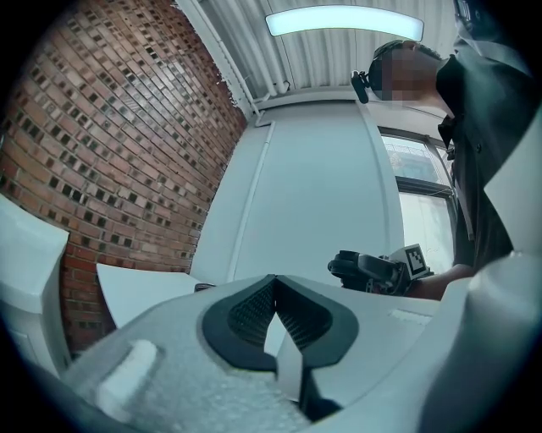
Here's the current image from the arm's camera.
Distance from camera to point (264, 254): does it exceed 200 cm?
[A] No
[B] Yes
A
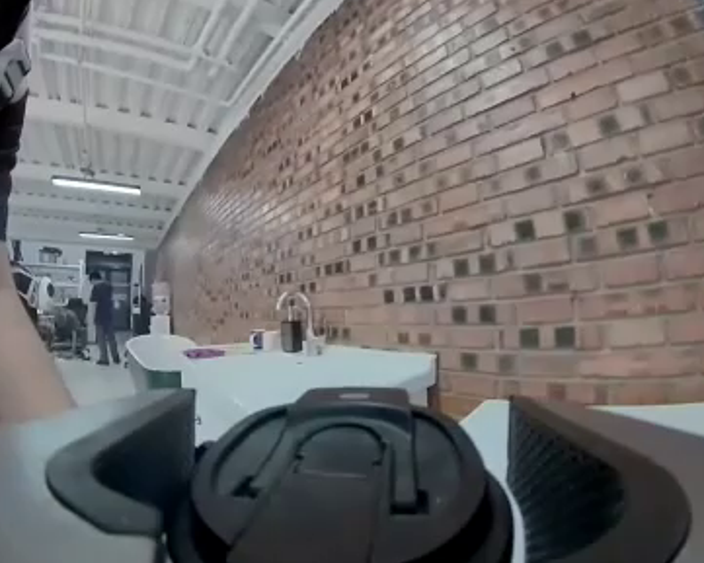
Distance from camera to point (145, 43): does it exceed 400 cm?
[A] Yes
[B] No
B
